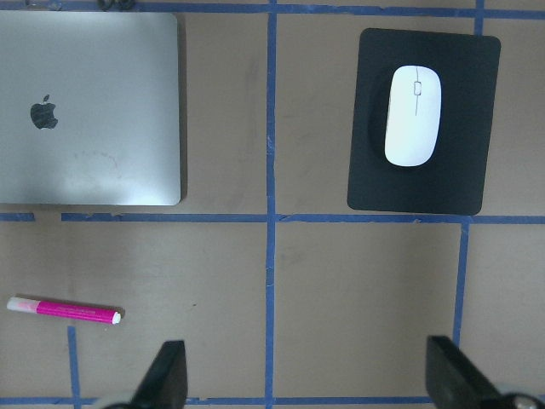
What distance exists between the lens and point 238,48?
1.474 feet

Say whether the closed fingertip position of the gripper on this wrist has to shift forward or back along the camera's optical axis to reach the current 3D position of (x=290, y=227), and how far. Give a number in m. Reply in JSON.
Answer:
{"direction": "forward", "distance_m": 0.320}

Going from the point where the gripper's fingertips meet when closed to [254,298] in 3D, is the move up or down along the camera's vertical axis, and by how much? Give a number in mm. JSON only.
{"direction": "down", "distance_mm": 59}

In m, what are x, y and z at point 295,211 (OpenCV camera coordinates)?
(0.026, 0.009, 0.478)

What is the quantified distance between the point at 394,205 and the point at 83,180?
36.9cm

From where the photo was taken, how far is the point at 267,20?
44.6 centimetres

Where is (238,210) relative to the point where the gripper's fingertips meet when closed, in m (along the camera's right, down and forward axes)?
(-0.055, -0.051, 0.316)

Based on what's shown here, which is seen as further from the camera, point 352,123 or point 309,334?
point 309,334

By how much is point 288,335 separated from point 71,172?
32.5 centimetres

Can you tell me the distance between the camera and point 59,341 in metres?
0.495

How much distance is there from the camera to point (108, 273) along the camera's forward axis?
0.484 metres

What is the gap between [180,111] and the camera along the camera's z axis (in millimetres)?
457

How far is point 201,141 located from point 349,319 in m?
0.286

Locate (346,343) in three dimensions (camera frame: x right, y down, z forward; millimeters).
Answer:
(91, 177, 503)

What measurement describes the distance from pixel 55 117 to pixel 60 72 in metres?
0.050

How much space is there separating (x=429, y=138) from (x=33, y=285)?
1.649 ft

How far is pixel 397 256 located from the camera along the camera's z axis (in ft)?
1.601

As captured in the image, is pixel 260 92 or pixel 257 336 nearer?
pixel 260 92

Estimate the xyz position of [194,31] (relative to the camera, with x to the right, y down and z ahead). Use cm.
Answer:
(-9.0, -19.5, 44.6)

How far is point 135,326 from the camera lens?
1.621ft

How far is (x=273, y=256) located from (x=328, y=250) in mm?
67

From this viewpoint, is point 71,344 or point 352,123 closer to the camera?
point 352,123

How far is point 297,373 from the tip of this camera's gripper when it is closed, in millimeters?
382

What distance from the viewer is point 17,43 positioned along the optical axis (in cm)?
43.7

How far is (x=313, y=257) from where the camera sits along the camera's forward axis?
486 millimetres
